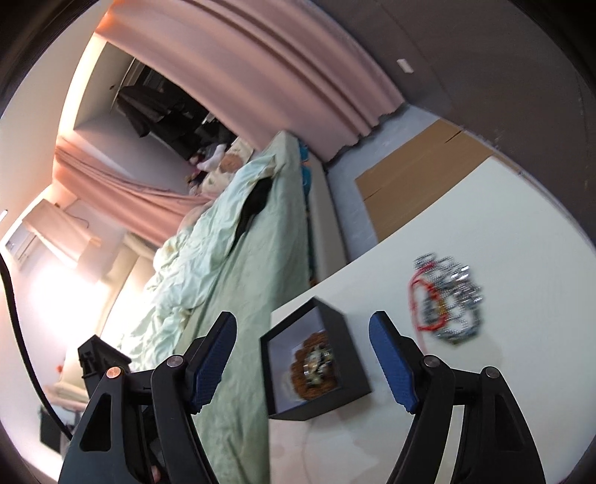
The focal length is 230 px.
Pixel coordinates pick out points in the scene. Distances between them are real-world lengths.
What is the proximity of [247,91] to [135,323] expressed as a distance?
1.635 m

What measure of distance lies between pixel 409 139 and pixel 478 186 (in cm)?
111.7

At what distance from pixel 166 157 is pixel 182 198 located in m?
0.859

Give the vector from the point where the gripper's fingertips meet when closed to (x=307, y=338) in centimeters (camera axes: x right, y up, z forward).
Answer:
(0.7, -7.0, 15.5)

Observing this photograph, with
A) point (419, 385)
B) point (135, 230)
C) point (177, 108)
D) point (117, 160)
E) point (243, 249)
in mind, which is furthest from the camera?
point (135, 230)

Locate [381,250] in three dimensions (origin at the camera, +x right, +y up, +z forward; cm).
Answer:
(10.8, 0.8, 29.6)

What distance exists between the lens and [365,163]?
130.8 centimetres

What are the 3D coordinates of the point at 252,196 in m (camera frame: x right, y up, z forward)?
(-0.172, 0.210, 0.785)

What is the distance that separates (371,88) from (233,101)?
92.0cm

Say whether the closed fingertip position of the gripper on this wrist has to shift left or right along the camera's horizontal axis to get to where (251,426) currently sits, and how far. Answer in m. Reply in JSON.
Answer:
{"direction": "left", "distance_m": 0.079}

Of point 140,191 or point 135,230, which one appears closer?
point 140,191

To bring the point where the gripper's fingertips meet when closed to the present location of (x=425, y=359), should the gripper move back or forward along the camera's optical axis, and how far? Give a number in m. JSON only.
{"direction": "back", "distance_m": 0.058}

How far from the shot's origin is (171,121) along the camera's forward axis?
1.686m

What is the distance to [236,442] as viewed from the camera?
282 millimetres

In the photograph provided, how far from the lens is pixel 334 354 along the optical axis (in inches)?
7.81

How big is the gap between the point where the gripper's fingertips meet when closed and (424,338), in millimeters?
144

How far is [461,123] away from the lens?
765mm

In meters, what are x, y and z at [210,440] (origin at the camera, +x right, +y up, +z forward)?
(-0.185, -0.375, 0.326)

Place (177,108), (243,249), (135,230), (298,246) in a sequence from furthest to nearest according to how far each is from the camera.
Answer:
(135,230) > (177,108) > (243,249) > (298,246)

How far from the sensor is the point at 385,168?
1.128 m

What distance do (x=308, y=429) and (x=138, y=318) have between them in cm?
136.6

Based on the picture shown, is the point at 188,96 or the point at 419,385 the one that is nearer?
the point at 419,385

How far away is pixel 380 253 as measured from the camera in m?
0.295

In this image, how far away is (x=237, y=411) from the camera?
32.4 centimetres

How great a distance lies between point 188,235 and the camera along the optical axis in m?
1.347

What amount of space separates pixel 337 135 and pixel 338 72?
1.499ft

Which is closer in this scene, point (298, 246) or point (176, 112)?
point (298, 246)
